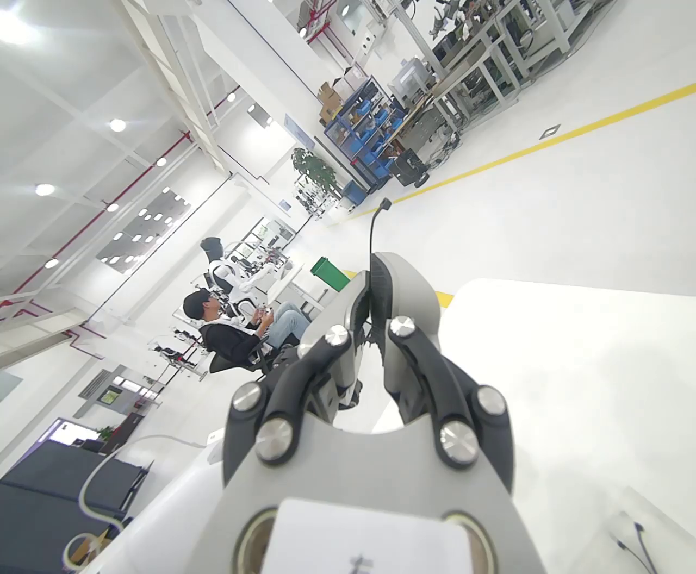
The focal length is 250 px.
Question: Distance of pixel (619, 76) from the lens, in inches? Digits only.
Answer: 68.5

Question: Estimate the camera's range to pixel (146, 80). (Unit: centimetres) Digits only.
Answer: 431.1

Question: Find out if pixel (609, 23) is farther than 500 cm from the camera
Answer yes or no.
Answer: no

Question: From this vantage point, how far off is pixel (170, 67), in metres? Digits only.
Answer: 3.972

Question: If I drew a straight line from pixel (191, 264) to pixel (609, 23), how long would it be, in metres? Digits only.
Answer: 7.828

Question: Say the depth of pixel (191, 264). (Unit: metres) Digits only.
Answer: 5.816

